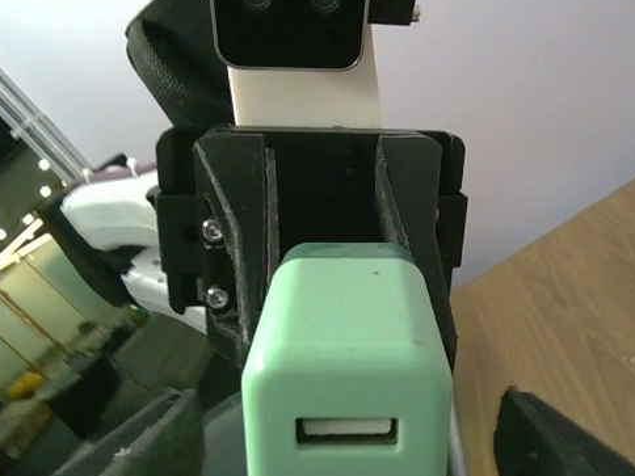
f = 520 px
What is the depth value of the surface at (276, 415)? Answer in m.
0.064 m

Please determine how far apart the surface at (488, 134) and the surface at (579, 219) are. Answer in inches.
5.8 in

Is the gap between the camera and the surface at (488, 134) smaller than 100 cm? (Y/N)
Y

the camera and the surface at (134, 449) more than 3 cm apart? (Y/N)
Y

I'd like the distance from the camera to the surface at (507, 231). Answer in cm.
65.7 cm

